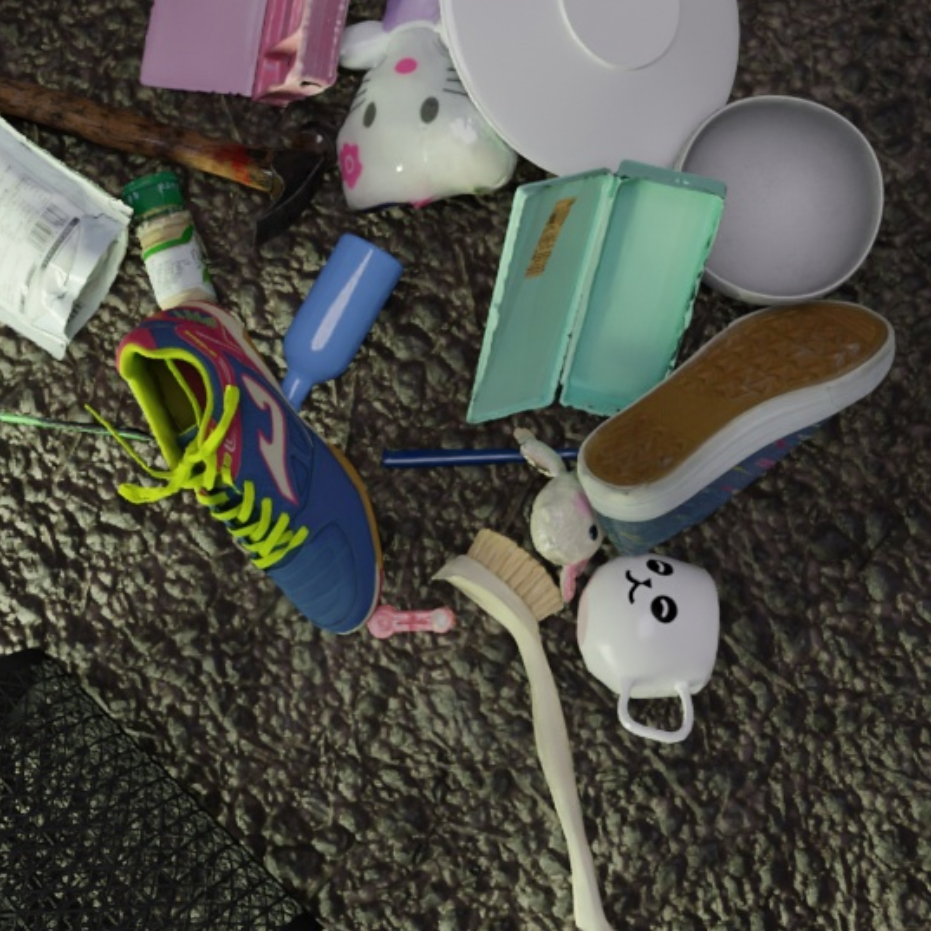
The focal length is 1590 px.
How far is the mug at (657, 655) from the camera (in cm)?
97.8
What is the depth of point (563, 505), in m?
0.981
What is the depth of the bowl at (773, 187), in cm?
102.0
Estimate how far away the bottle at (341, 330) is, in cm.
105.4
